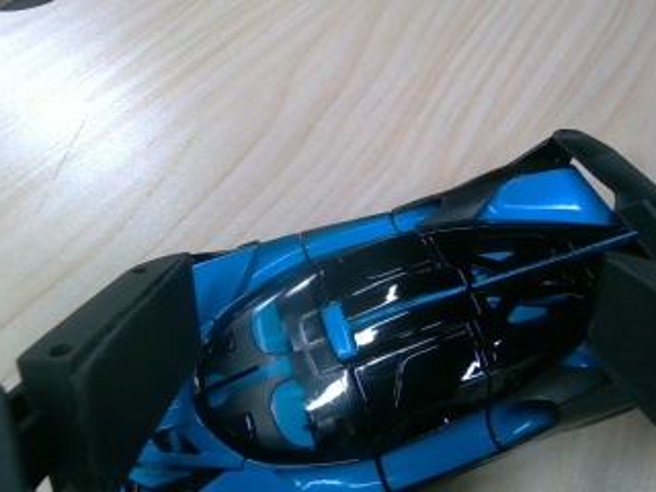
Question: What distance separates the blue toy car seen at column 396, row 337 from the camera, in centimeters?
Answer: 8.8

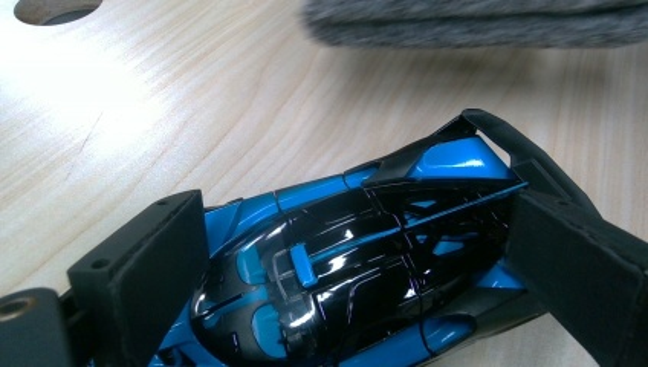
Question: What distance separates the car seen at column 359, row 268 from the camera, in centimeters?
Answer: 8.6

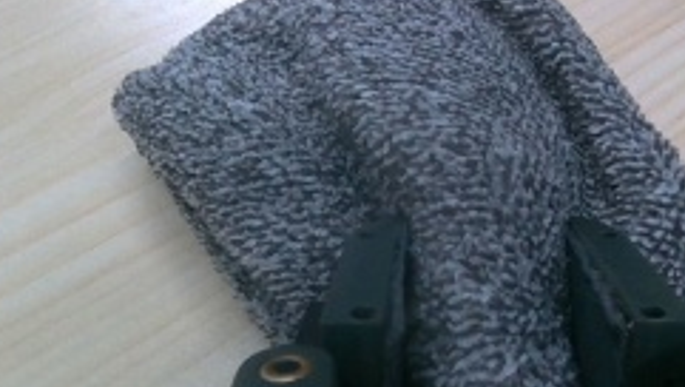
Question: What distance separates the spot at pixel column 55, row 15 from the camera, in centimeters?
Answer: 19.7

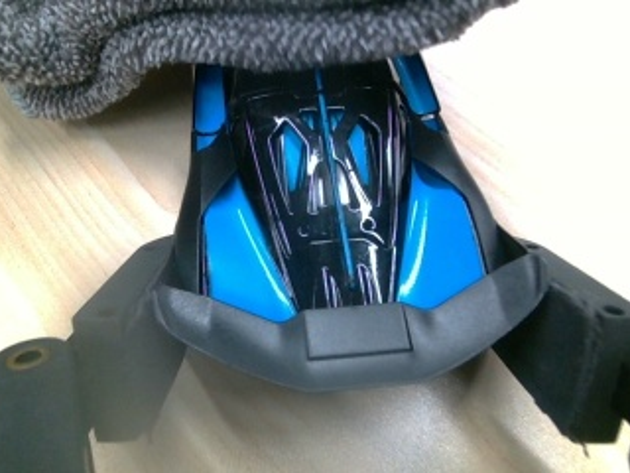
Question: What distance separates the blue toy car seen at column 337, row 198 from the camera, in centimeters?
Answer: 8.7

